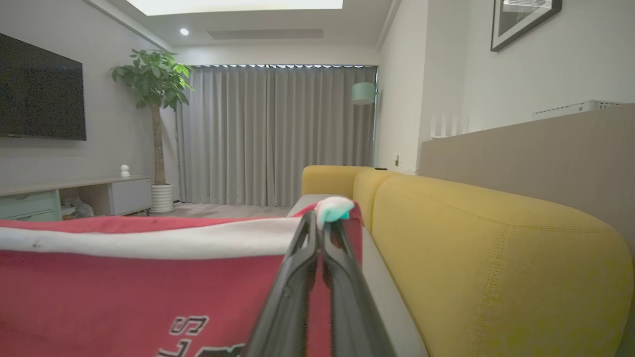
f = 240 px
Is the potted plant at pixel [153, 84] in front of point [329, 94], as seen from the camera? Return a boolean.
true
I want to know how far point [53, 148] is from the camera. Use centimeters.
200.1 centimeters
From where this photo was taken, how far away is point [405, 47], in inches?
80.3 inches
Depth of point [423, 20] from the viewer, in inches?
64.0 inches
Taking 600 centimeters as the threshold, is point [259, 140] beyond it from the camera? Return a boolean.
false
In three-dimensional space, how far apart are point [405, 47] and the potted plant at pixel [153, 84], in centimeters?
268.6 centimeters
